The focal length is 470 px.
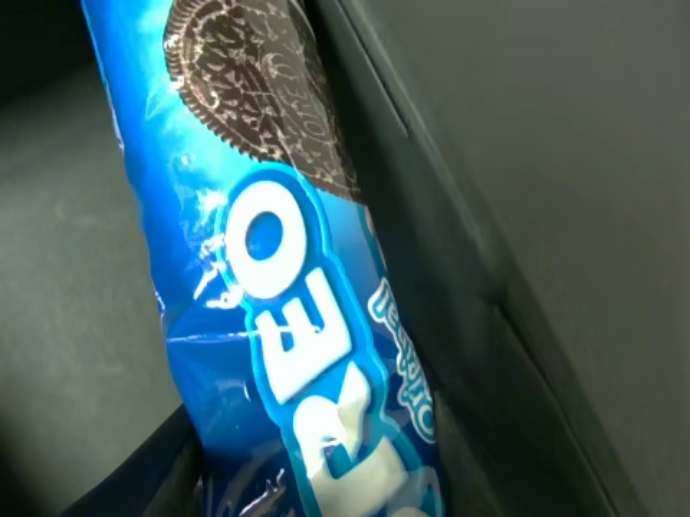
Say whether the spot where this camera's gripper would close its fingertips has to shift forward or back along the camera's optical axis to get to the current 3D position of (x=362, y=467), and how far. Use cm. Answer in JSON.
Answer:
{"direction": "back", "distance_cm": 2.7}

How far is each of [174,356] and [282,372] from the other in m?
0.019

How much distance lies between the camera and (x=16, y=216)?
0.149m

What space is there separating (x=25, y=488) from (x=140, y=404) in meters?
0.046

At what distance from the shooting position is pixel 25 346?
0.151 m

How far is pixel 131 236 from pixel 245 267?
0.107 meters

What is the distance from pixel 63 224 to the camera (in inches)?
6.00

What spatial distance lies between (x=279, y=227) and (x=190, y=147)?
0.019 meters

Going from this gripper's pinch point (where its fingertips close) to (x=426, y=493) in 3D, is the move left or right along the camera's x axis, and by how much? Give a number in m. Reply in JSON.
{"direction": "right", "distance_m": 0.019}

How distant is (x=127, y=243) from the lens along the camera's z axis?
0.516 ft

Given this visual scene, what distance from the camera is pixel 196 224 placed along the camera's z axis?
7.0cm

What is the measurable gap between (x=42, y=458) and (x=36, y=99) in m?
0.122

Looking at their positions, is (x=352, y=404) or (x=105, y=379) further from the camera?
(x=105, y=379)

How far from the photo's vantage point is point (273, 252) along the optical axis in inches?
2.76

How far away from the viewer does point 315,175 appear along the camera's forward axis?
75 mm

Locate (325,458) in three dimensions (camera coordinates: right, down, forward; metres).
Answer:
(-0.003, 0.029, 0.067)

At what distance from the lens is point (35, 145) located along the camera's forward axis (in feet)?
0.490

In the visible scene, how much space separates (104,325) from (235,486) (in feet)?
0.355

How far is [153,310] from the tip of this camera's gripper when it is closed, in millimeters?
91

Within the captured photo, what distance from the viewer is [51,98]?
0.148m

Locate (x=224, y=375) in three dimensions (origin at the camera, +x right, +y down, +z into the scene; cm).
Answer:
(-1.8, 1.8, 7.0)

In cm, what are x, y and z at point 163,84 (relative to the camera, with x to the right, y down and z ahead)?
(-2.8, -2.7, 7.0)

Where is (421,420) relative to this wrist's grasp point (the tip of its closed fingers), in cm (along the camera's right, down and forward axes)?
(1.8, -0.8, -2.0)

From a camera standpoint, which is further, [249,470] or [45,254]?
[45,254]
